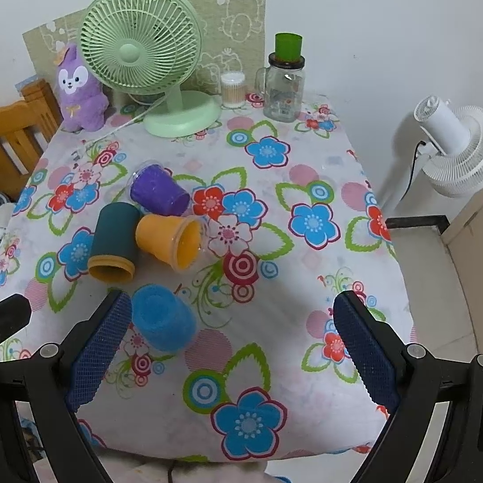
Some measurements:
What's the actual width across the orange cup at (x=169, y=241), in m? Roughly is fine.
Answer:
Roughly 0.06m.
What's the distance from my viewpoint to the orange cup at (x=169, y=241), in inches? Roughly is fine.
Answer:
13in, roughly.
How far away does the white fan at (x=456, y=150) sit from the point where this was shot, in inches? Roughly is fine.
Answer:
That's 21in.
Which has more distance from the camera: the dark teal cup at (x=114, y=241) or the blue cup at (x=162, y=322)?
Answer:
The dark teal cup.
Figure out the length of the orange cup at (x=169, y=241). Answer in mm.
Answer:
My estimate is 91mm.
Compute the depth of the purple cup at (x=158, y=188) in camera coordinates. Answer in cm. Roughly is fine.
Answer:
Approximately 39cm.
